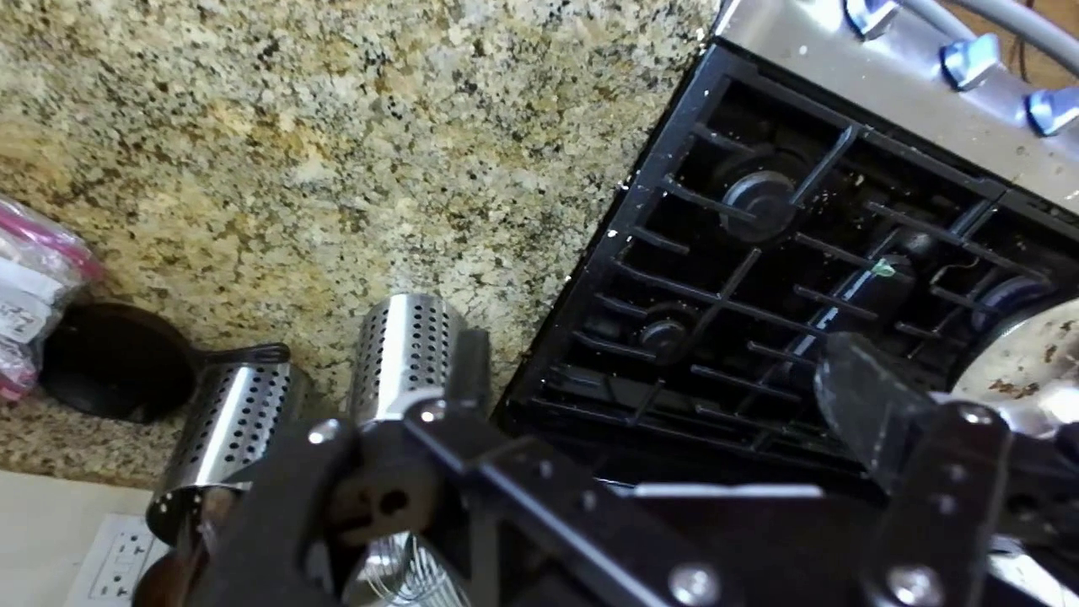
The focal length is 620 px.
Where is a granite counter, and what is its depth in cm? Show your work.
Pixel: (336, 152)
Opposite edges: (22, 201), (609, 201)
Apparent size = 609 - 22 = 587 px
Real size ≈ 54.3 cm
Depth = focal length · real size / apparent size = 620 · 54.3 / 587 = 57.4 cm
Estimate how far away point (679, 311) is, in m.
0.716
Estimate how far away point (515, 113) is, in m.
0.566
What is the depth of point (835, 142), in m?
0.605
